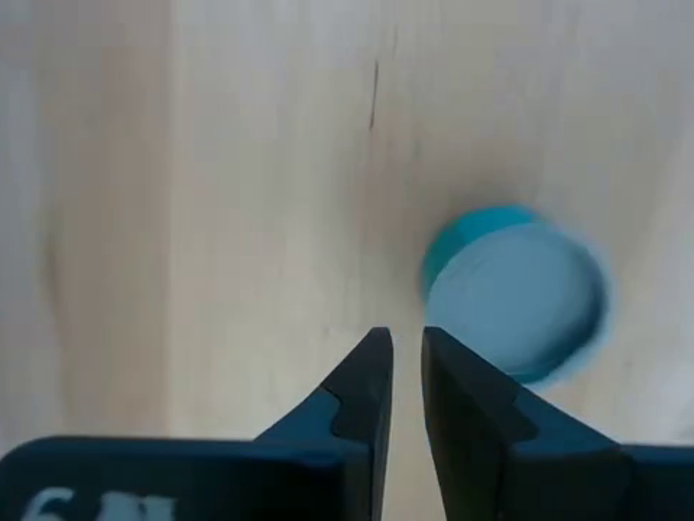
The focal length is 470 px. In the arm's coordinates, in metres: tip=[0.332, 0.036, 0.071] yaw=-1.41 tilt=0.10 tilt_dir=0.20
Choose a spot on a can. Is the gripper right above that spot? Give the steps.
Can: at (516, 294)
Where the gripper would land: (386, 262)
Error right in the picture ≈ 0.047 m
Error up in the picture ≈ -0.008 m
Picture right, in the arm's axes = (cos(yaw), sin(yaw)) = (cos(-1.41), sin(-1.41)) = (0.160, -0.987)
Picture up, in the arm's axes = (-sin(yaw), cos(yaw)) = (0.987, 0.160)
Move = error right * picture right + error up * picture up = 0.047 * (0.160, -0.987) + (-0.008) * (0.987, 0.160) = (0.000, -0.048) m
Goal = tip + move = (0.332, 0.036) + (0.000, -0.048) = (0.332, -0.012) m
Length of the move = sqrt(0.000^2 + (-0.048)^2) = 0.048 m
Lined up (within 0.02 m)? 0.048 >= 0.02, so no
